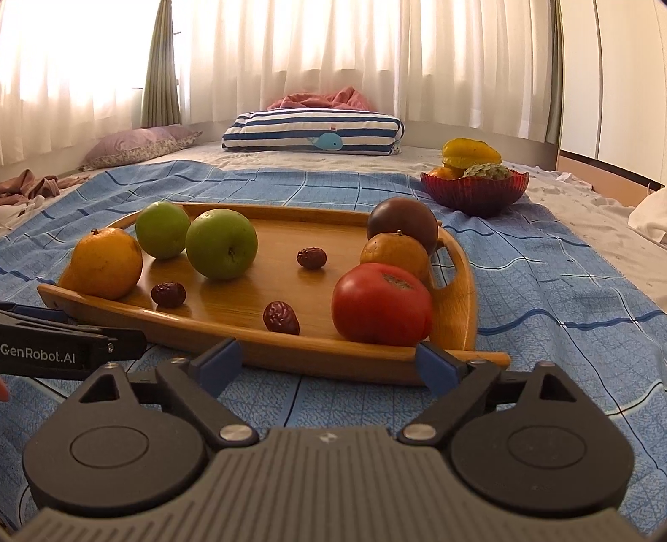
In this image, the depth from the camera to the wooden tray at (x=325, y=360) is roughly 165 mm.
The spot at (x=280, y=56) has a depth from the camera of 1408 mm.
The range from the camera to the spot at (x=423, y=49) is 1291 mm.
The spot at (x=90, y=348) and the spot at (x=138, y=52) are 1922 mm apart.
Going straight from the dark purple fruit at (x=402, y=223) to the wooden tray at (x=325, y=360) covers 143 mm.
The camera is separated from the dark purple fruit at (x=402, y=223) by 258 mm.
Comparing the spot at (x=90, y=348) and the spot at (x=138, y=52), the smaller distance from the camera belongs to the spot at (x=90, y=348).
